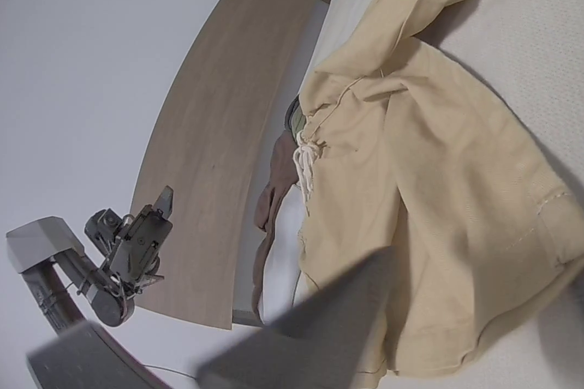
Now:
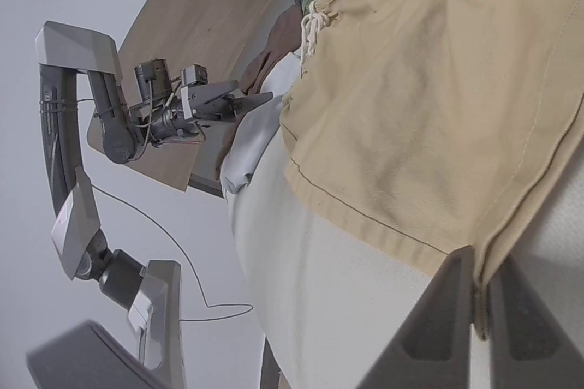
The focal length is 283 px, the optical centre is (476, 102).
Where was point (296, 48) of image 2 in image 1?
[296, 181]
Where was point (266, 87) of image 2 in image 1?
[279, 225]
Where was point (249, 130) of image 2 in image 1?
[275, 271]
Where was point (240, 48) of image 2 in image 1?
[248, 178]
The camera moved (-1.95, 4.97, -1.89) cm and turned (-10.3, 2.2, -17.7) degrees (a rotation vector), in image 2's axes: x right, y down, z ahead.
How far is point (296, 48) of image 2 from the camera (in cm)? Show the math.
Same point in image 1: (296, 181)
Lens distortion: too large to triangulate
Depth by eye ~ 45.0 cm
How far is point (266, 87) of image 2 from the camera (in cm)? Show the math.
Same point in image 1: (279, 225)
Lens distortion: too large to triangulate
Depth by eye ~ 42.6 cm
